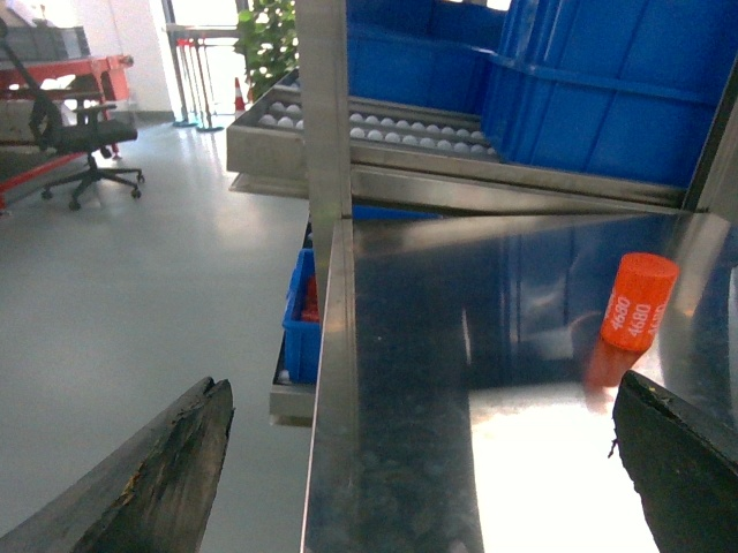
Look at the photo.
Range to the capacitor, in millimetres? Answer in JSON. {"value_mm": 414}
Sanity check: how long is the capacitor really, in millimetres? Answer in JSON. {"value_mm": 95}
